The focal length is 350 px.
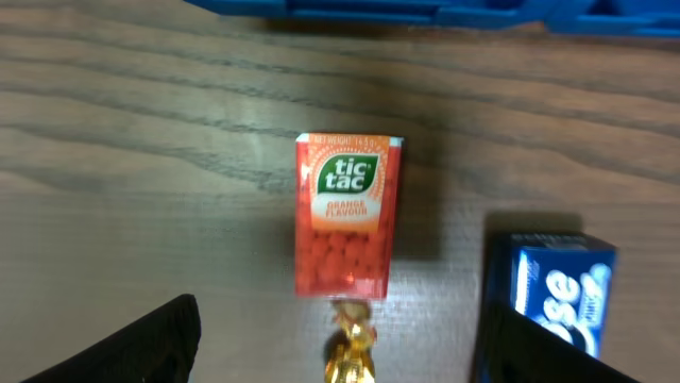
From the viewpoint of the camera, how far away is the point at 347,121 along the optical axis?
0.454ft

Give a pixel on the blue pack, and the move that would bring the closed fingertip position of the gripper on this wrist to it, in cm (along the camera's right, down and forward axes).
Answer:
[553, 293], offset (8.0, 0.1, 2.8)

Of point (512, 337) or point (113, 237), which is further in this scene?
point (113, 237)

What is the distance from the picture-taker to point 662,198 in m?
0.141

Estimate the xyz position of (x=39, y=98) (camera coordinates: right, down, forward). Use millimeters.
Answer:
(-118, -38, 137)

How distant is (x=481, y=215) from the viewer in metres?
0.143

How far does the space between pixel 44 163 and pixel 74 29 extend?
0.056 metres

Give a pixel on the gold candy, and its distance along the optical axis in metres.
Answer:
(353, 346), 0.148 metres

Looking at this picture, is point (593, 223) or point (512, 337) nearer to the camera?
point (512, 337)

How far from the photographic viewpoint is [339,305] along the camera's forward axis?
0.494 ft

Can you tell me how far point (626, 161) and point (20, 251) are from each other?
0.845ft

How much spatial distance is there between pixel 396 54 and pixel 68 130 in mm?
136

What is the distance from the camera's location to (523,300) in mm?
125

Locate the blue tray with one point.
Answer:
(425, 9)

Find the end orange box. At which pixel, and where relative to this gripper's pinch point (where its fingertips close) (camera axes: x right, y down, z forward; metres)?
(349, 213), offset (0.006, -0.028, 0.033)

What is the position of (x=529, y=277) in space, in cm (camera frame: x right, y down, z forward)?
(7.2, 3.1, 12.4)

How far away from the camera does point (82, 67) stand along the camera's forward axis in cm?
13.6

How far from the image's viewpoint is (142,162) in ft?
0.464

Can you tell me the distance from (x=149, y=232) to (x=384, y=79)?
117 mm

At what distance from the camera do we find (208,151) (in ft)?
0.462
